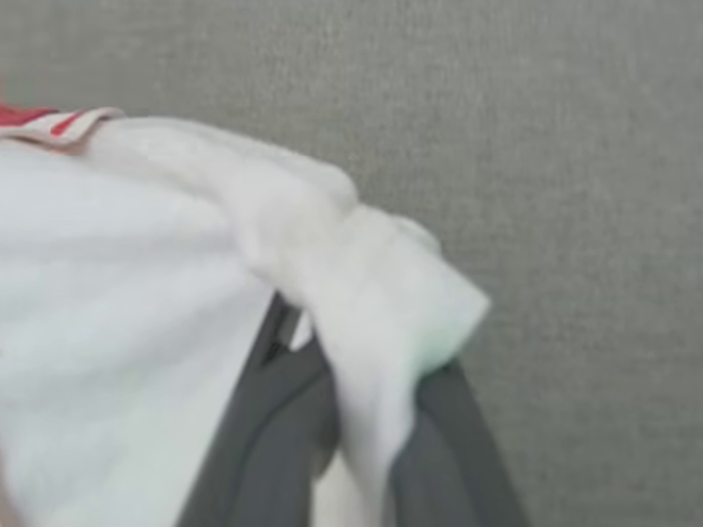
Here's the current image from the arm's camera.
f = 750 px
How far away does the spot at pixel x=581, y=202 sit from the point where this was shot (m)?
0.221 meters
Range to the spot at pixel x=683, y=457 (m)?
0.193 meters
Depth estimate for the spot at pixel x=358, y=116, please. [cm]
23.8 centimeters
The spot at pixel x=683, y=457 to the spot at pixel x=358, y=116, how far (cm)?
13.4 centimeters
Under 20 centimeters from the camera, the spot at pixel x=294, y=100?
no
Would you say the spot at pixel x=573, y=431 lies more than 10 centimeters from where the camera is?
yes
